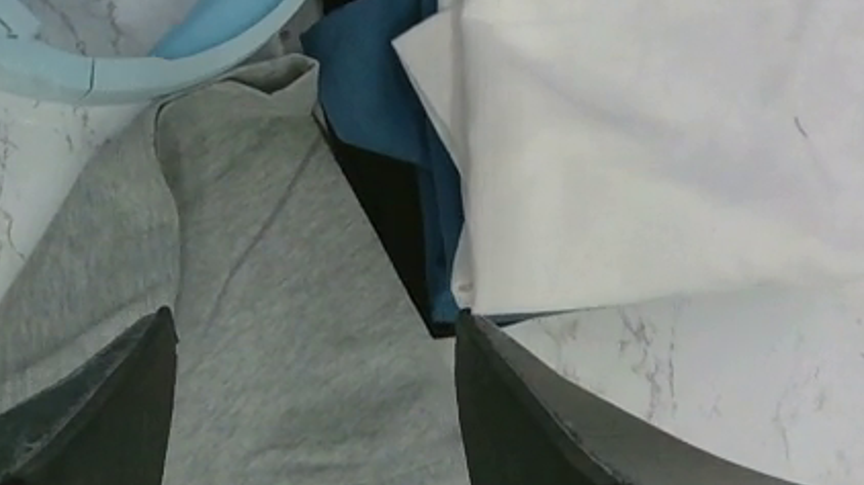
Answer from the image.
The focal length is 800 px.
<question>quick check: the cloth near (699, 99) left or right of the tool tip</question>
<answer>I'm going with right.</answer>
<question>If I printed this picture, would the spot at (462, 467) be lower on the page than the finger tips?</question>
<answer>Yes.</answer>
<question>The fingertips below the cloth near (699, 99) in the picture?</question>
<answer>Yes.</answer>
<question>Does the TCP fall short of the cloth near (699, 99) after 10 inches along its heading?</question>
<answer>no</answer>
